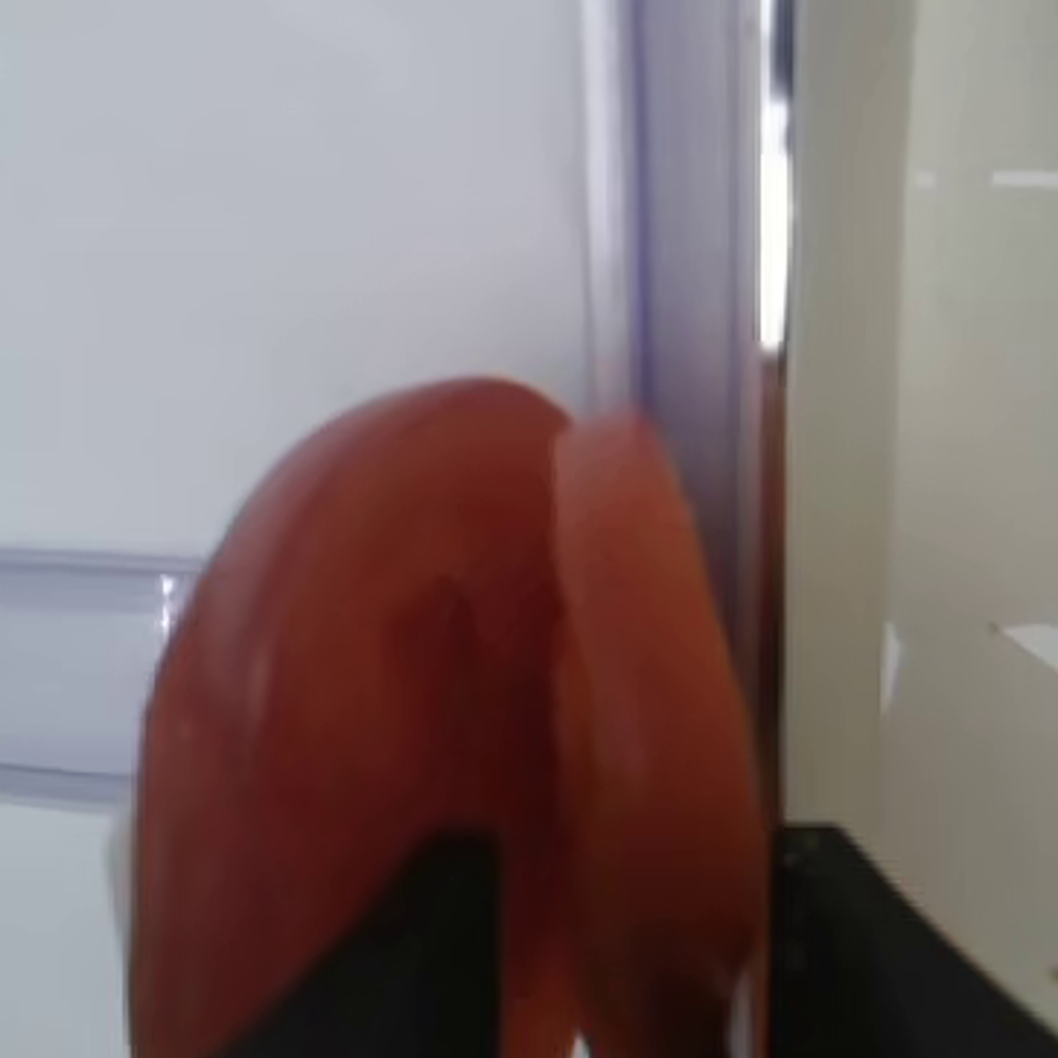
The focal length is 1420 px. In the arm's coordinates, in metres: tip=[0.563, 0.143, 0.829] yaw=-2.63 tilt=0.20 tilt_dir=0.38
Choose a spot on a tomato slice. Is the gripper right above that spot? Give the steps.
Tomato slice: pixel (657, 727)
Going straight down, the gripper lands at: (636, 929)
Error right in the picture ≈ 0.004 m
Error up in the picture ≈ 0.025 m
Picture right, in the arm's axes = (cos(yaw), sin(yaw)) = (cos(-2.63), sin(-2.63)) = (-0.872, -0.490)
Picture up, in the arm's axes = (-sin(yaw), cos(yaw)) = (0.490, -0.872)
Move = error right × picture right + error up × picture up = 0.004 × (-0.872, -0.490) + 0.025 × (0.490, -0.872) = (0.009, -0.024) m
New position = tip + move = (0.563, 0.143) + (0.009, -0.024) = (0.572, 0.119) m
Length of the move = √(0.009² + (-0.024)²) = 0.026 m
Lined up (within 0.02 m)? 0.026 ≥ 0.02, so no
